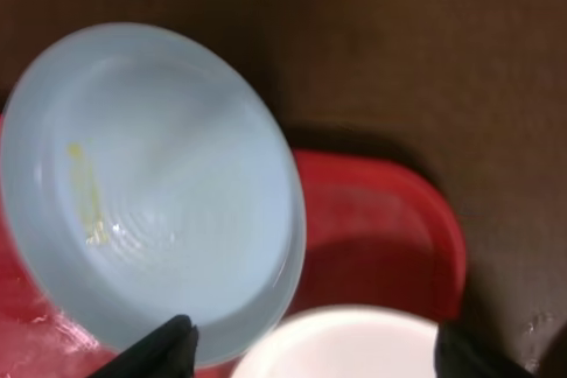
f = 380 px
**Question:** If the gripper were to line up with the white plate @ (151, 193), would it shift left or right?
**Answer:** left

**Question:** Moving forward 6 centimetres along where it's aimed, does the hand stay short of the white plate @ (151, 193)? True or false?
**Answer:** true

